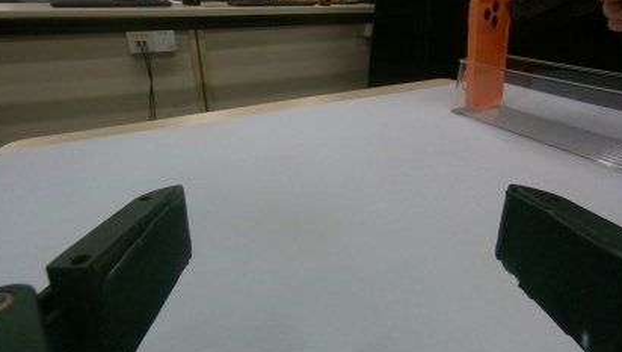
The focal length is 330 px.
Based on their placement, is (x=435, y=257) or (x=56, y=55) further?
(x=56, y=55)

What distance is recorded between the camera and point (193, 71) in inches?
54.17

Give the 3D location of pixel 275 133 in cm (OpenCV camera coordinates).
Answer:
(-4.2, -4.9, 38.3)

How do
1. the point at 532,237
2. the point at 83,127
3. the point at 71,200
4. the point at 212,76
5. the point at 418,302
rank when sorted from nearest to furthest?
the point at 532,237 < the point at 418,302 < the point at 71,200 < the point at 83,127 < the point at 212,76

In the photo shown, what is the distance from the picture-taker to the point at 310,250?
8.56 inches

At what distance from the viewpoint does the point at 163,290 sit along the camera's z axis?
0.254 ft

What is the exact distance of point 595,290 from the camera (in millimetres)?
64

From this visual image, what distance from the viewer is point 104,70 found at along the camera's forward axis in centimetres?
119.5

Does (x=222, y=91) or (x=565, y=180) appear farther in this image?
(x=222, y=91)

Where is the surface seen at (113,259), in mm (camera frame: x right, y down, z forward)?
(-37, 16, 61)

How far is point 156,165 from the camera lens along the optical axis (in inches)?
12.23

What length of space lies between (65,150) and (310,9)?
4.113ft

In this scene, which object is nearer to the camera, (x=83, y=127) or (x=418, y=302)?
(x=418, y=302)

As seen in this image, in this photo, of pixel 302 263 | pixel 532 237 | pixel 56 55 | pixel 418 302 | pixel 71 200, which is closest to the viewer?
pixel 532 237

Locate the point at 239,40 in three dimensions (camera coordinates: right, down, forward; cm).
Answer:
(-31.3, -59.3, 142.0)

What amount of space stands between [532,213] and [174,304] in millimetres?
172

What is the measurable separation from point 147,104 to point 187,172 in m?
1.21

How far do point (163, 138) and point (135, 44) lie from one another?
1063mm

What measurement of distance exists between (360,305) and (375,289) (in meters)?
0.01

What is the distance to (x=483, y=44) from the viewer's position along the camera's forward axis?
0.44m

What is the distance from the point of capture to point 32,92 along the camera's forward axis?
1.11 metres

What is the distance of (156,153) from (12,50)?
1134 millimetres

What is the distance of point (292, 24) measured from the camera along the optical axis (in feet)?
4.60
